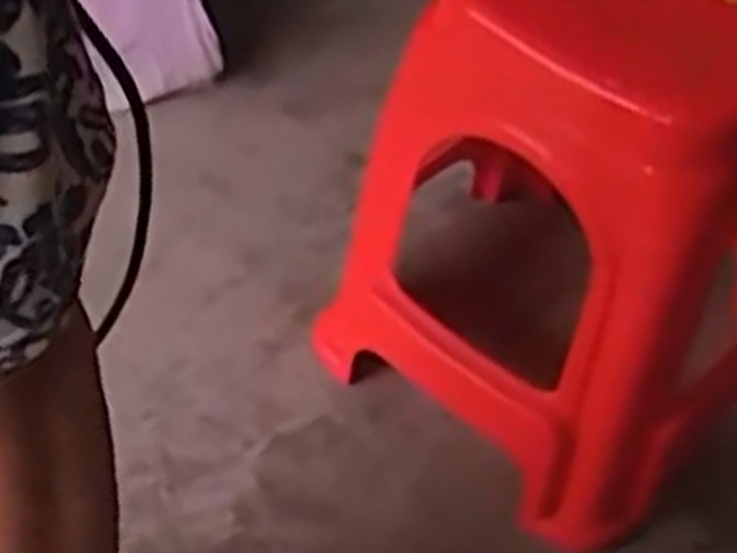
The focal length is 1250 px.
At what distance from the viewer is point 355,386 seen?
4.185ft

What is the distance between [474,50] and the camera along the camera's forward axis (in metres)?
1.02

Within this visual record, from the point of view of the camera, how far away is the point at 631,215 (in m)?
0.94

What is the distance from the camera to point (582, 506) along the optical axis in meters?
1.11

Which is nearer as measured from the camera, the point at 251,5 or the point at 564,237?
the point at 564,237

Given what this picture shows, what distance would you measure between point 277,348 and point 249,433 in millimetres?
108

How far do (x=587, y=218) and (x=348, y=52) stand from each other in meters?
0.78

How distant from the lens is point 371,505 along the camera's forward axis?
1.18 m

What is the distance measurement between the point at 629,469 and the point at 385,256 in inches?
11.50

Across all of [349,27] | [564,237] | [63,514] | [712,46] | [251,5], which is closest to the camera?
[63,514]

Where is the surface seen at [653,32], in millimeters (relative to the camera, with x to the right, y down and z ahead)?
(226, -194, 992)

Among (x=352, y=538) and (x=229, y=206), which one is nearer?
(x=352, y=538)

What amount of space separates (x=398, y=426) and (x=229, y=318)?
0.23 m

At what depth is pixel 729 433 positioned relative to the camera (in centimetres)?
131.0

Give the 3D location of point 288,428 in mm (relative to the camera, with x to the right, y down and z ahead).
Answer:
(-79, 151, 1247)

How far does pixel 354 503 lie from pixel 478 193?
441mm

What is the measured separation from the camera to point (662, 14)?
1.00m

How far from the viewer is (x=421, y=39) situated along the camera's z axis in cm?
108.1

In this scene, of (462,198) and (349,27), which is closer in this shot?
(462,198)

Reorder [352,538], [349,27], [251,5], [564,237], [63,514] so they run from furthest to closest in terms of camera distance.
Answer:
[251,5], [349,27], [564,237], [352,538], [63,514]

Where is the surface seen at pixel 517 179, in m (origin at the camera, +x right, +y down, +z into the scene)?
(0.175, -0.114, 1.474)

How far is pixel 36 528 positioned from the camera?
0.33m

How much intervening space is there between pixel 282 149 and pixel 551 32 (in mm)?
623
